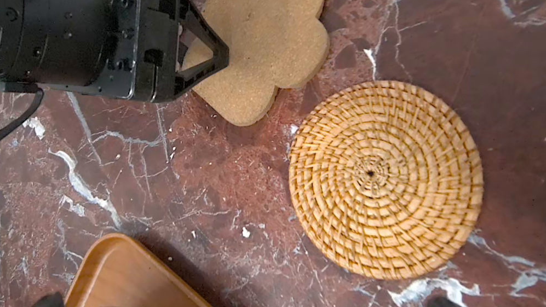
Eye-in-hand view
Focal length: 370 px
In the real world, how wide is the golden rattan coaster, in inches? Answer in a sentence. That'd be about 4.2 in.
